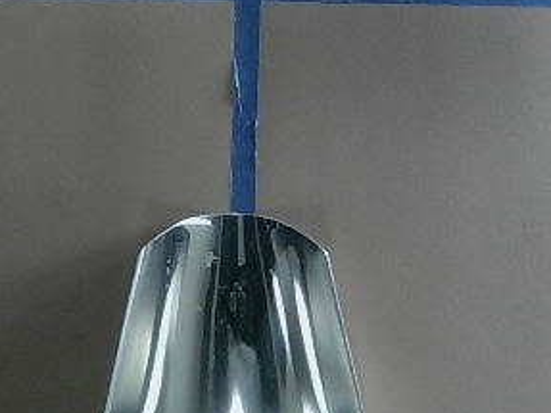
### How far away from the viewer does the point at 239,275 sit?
33.4cm

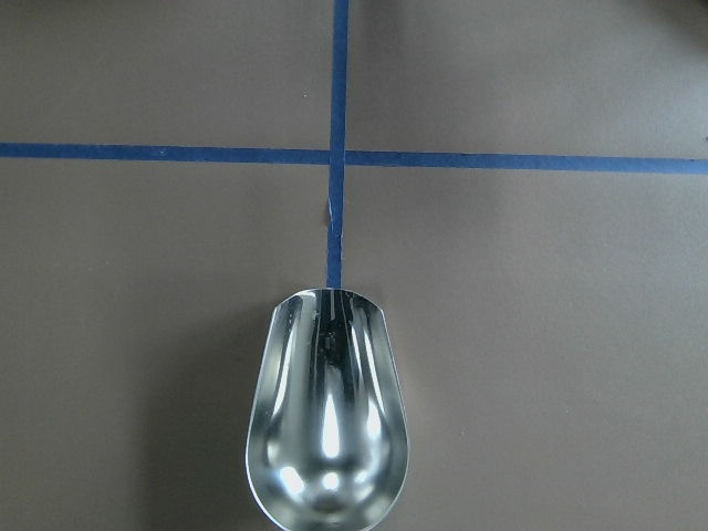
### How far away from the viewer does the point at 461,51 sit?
34.9cm

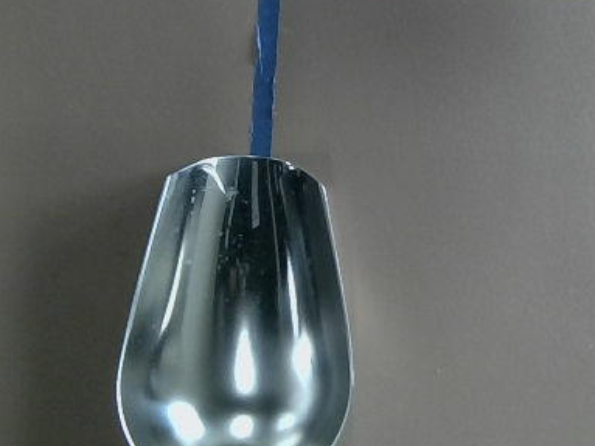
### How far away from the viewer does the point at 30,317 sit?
34.7cm

